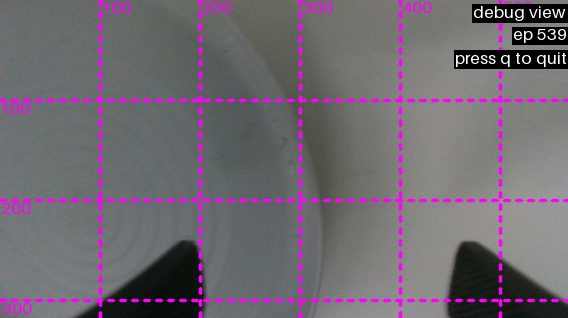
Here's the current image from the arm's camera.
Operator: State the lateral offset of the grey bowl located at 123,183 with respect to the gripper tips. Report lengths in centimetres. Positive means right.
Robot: -7.3
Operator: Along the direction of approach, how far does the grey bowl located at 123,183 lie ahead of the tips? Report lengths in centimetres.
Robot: 4.6
